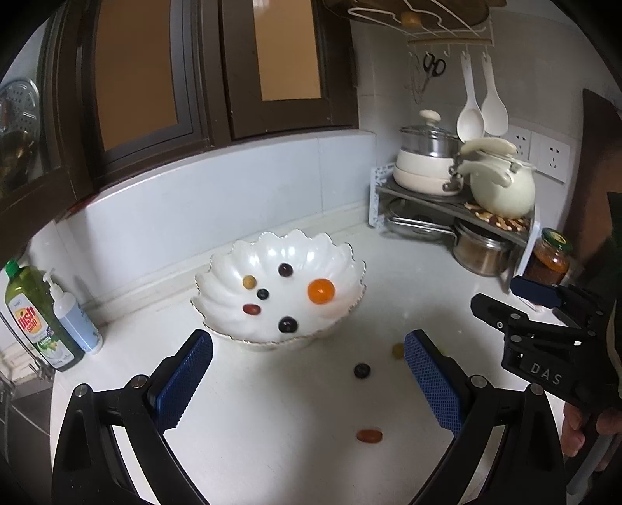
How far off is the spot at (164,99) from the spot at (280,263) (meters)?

0.481 meters

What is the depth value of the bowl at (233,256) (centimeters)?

45.7 centimeters

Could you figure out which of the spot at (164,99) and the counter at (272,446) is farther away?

The spot at (164,99)

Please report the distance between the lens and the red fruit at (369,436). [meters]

0.209 meters

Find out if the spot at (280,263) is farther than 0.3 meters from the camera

Yes

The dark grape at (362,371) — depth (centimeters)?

28.5 centimeters

